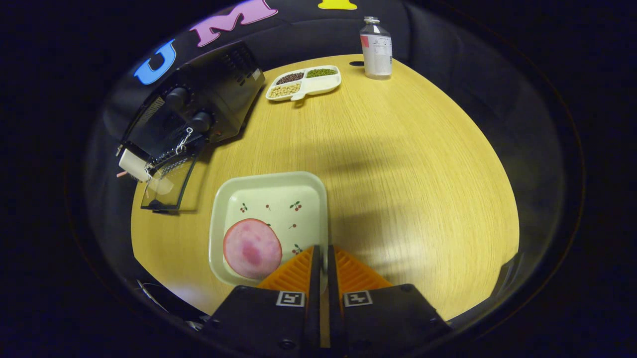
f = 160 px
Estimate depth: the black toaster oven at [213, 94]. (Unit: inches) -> 6
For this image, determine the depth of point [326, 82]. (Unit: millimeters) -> 260
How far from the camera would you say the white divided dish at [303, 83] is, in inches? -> 11
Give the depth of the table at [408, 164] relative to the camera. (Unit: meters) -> 0.18
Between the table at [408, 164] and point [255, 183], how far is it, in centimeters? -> 19
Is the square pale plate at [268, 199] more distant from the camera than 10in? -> no
